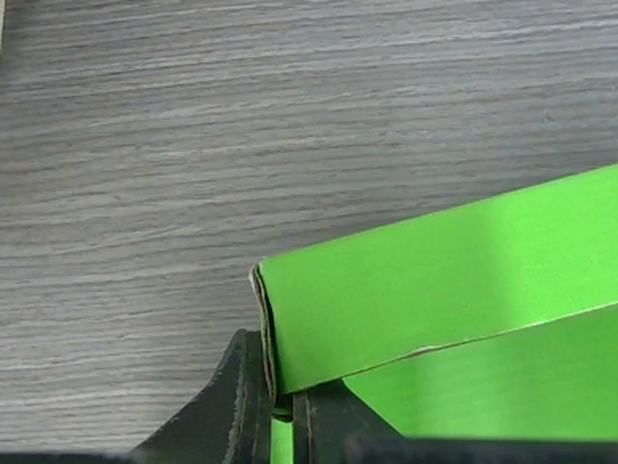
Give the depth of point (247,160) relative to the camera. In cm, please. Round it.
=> 20
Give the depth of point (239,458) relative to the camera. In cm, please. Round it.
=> 8
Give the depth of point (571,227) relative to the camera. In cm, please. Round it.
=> 10
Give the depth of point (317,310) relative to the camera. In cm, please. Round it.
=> 10
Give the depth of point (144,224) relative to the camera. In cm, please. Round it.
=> 19
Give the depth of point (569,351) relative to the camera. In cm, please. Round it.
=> 18
